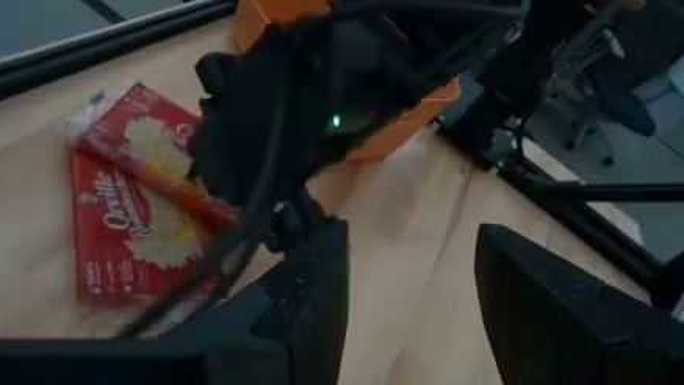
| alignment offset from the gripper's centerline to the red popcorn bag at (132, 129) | left: 0.213 metres; down: 0.064 metres |
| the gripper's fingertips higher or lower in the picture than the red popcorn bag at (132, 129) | lower |
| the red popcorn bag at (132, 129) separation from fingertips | 0.378 metres |
